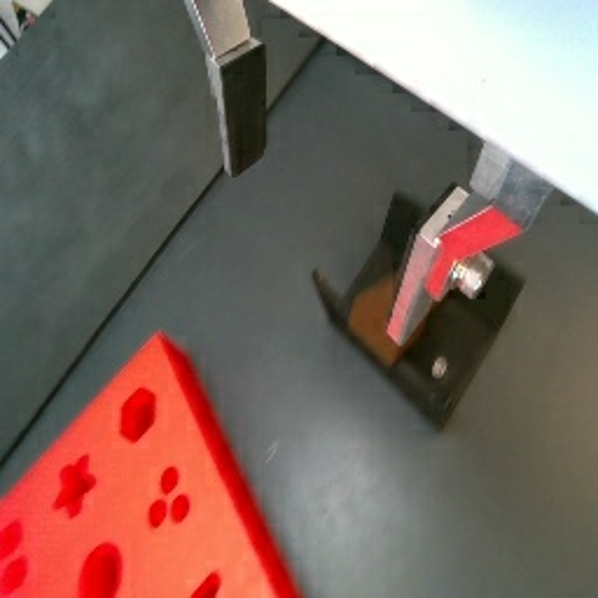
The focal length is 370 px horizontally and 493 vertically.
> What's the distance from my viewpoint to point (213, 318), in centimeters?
approx. 38.9 centimeters
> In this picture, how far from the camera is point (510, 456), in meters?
approx. 0.272 meters
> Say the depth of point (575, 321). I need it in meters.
approx. 0.288 meters
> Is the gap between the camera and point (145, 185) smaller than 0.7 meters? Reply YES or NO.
YES
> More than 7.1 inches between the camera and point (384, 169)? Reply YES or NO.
YES
